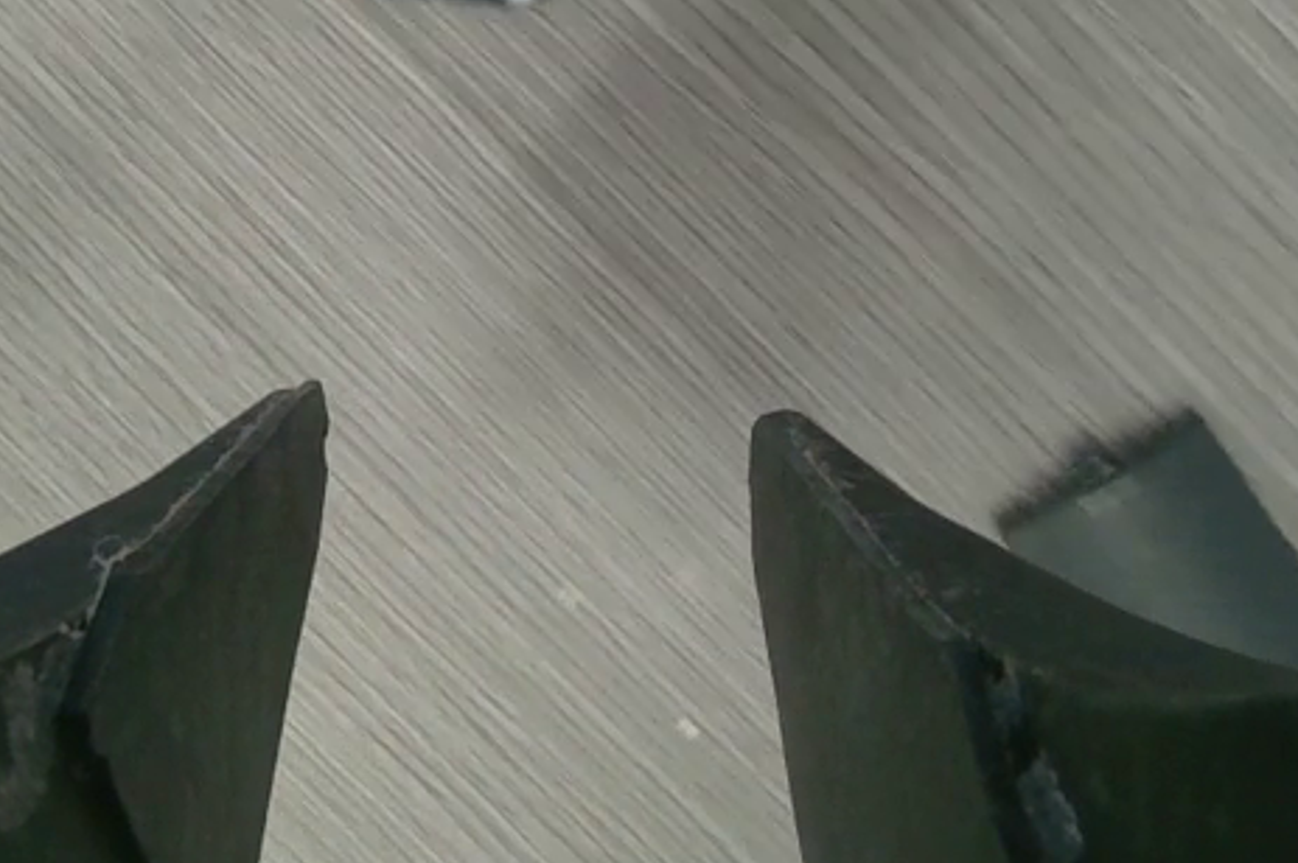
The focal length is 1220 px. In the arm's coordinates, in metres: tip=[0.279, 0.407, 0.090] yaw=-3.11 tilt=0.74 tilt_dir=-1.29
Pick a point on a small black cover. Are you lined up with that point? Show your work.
Small black cover: at (1187, 525)
Where the gripper would land, going straight down: (626, 321)
Gap right in the picture ≈ 0.096 m
Gap up in the picture ≈ -0.029 m
Picture right, in the arm's axes = (cos(yaw), sin(yaw)) = (cos(-3.11), sin(-3.11)) = (-1.000, -0.032)
Picture up, in the arm's axes = (-sin(yaw), cos(yaw)) = (0.032, -1.000)
Move = gap right · picture right + gap up · picture up = 0.096 · (-1.000, -0.032) + (-0.029) · (0.032, -1.000) = (-0.097, 0.026) m
New position = tip + move = (0.279, 0.407) + (-0.097, 0.026) = (0.182, 0.433) m
Length of the move = √((-0.097)² + 0.026²) = 0.100 m
Lined up (within 0.02 m)? 0.100 ≥ 0.02, so no
